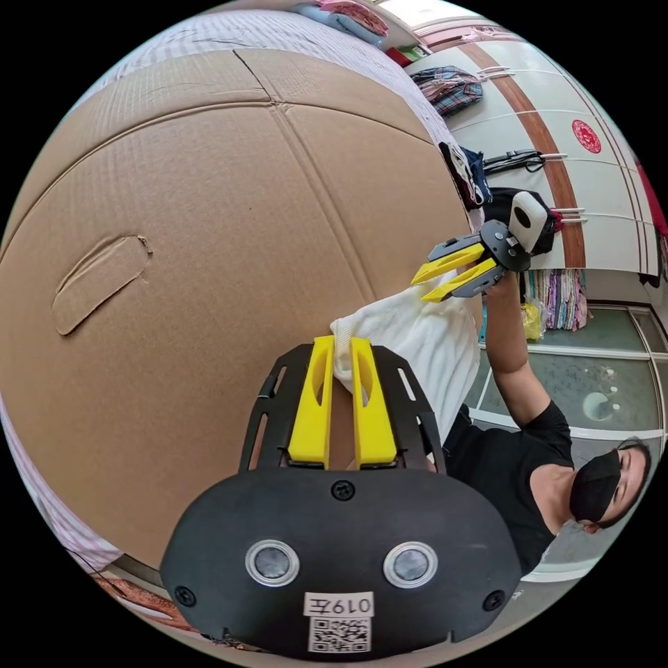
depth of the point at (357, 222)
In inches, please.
It's about 11.4in away.
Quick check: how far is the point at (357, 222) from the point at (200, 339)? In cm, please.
Around 28.5cm.
